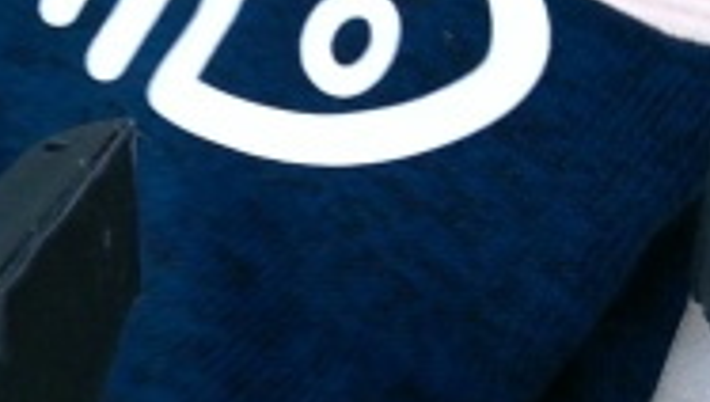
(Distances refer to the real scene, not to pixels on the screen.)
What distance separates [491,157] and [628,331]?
1.43 inches

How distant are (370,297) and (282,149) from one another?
0.033 meters

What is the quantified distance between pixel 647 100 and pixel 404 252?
4.5 centimetres

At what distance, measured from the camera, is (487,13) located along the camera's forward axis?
0.462 ft

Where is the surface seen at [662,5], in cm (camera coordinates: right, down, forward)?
(7.4, -4.7, 19.6)

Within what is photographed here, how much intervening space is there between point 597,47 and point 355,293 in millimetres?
57

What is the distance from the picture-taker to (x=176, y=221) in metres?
0.148

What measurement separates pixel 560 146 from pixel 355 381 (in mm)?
49

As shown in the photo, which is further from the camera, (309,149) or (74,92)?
(74,92)

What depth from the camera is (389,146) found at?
0.463ft

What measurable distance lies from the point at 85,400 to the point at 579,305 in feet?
0.238

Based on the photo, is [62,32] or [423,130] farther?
[62,32]

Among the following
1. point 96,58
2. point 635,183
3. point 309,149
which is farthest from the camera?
point 96,58

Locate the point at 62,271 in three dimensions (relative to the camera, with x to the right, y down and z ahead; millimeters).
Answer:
(-27, 6, 76)

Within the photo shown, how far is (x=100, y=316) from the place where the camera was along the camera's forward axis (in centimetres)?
8.6

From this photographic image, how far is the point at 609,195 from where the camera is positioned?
0.126 metres

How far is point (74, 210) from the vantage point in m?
0.079

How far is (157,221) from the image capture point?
149mm

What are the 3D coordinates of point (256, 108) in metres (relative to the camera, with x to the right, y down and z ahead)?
(-0.019, -0.018, 0.153)

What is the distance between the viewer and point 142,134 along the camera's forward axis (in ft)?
0.527

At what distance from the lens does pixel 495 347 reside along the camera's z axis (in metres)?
0.126

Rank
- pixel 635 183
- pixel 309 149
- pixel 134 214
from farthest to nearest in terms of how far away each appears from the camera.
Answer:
pixel 309 149 > pixel 635 183 > pixel 134 214

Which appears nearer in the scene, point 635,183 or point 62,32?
point 635,183
